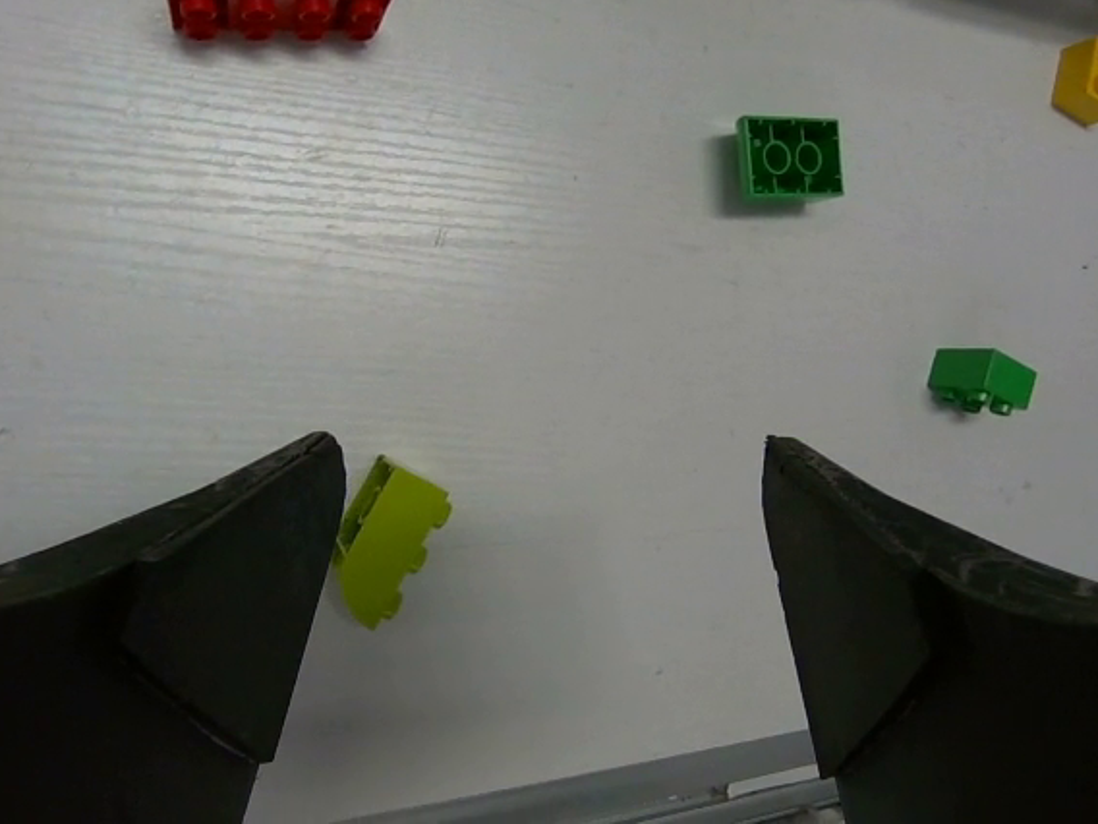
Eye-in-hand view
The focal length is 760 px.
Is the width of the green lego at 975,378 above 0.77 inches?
yes
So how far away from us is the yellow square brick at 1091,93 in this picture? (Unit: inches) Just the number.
15.1
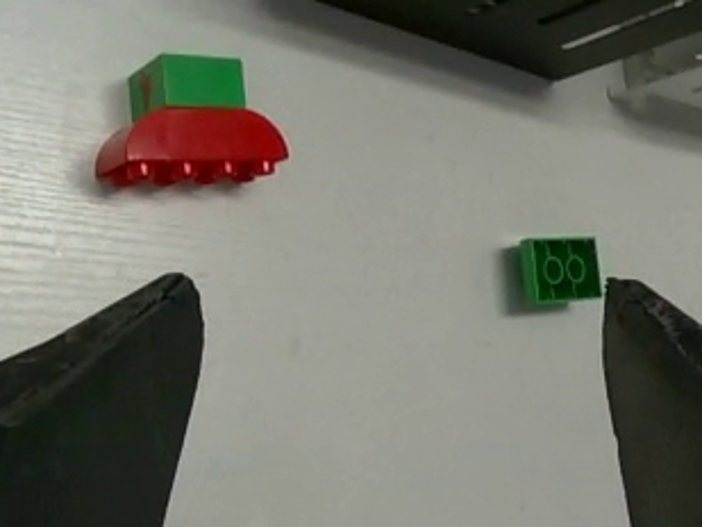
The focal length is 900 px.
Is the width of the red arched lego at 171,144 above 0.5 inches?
yes
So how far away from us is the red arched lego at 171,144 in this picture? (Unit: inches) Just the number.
12.2
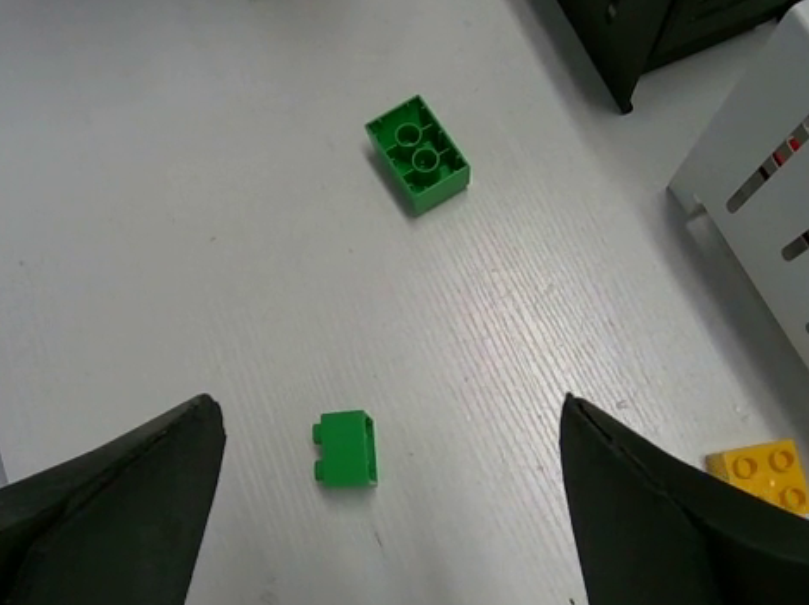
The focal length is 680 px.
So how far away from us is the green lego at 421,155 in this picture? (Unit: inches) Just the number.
13.1
